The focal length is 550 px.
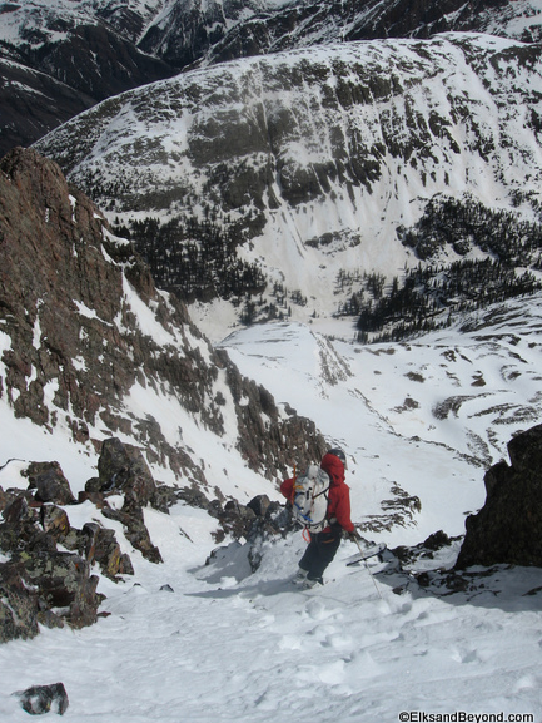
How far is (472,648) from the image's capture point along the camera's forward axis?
6.58 meters

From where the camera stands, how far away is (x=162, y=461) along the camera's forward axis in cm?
2768

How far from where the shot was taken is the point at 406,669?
6282 millimetres

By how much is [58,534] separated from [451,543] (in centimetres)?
845

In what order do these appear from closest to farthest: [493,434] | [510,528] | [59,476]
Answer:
[510,528], [59,476], [493,434]

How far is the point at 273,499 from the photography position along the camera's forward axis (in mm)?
35614

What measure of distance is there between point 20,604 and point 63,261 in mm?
24732

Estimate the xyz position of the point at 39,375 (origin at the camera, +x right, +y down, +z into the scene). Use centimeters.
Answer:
(-978, 59, 2306)

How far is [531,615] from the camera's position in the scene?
7043 millimetres

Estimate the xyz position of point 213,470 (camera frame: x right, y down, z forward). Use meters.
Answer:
(-3.47, 6.57, 32.80)

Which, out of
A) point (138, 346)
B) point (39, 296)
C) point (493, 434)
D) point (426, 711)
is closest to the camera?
point (426, 711)

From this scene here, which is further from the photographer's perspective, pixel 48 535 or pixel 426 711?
pixel 48 535

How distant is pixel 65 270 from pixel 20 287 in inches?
223

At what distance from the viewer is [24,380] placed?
72.0ft

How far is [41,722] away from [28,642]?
205 centimetres

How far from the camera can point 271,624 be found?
27.7ft

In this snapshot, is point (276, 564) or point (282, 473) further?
point (282, 473)

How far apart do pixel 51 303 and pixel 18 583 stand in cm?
2065

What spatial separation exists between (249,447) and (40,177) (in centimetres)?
2167

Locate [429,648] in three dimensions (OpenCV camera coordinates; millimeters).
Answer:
(1974, 3561, 6734)

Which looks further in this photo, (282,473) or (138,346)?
(282,473)

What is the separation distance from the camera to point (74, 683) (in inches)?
229

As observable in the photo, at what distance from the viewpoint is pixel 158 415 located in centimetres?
3103
